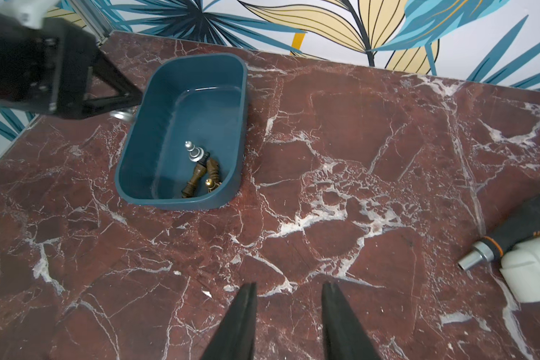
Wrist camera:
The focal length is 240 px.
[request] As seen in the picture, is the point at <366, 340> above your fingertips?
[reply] No.
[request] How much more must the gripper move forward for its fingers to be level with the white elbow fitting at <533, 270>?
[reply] The white elbow fitting at <533, 270> is 0.115 meters ahead.
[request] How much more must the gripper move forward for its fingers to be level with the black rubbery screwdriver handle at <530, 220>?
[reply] The black rubbery screwdriver handle at <530, 220> is 0.157 meters ahead.
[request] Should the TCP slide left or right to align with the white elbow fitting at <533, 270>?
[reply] From what I can see, right.
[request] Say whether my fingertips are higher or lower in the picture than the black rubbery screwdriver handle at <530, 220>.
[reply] In the picture, the fingertips appear lower than the black rubbery screwdriver handle at <530, 220>.
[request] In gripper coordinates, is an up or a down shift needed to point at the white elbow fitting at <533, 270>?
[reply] To aim directly at the white elbow fitting at <533, 270>, the end effector must shift, in its own frame, down.
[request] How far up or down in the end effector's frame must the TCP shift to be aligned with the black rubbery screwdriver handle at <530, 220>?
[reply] The up/down move of the end effector in its own frame that lines it up with the black rubbery screwdriver handle at <530, 220> is 0.096 meters down.
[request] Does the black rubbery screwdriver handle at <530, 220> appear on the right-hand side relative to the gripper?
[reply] yes
